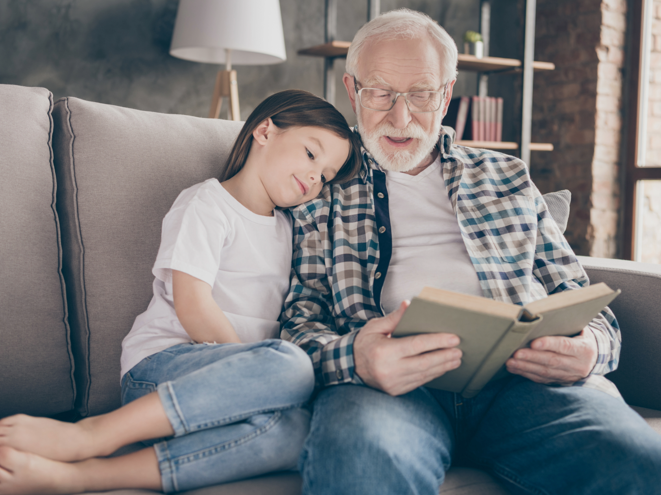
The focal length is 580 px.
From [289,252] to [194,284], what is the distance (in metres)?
0.29

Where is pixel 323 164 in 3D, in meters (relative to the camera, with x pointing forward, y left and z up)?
(1.26, 0.01, 0.18)

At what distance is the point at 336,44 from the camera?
9.20 feet

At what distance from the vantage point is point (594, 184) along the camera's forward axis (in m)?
3.37

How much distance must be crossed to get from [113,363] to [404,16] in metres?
1.01

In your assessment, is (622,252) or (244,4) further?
(622,252)

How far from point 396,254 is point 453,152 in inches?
12.3

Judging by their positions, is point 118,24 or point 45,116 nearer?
point 45,116

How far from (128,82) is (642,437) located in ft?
9.05

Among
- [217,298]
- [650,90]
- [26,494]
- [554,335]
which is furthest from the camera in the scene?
[650,90]

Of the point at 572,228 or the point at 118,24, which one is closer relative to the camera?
the point at 118,24

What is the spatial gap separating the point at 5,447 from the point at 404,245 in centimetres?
84

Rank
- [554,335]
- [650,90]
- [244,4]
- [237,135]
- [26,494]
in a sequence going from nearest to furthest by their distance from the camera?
[26,494]
[554,335]
[237,135]
[244,4]
[650,90]

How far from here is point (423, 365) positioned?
0.88 metres

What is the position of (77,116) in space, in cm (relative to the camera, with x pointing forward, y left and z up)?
(120, 52, 27)

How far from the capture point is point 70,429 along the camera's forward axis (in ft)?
2.75

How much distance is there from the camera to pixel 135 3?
9.45 feet

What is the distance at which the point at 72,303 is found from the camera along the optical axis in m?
1.17

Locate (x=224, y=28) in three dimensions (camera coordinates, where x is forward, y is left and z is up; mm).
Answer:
(2464, 450, 926)

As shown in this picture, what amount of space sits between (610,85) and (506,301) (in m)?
2.74

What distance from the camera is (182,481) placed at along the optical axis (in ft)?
2.73

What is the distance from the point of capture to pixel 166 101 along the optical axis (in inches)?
118

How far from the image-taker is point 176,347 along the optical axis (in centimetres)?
105
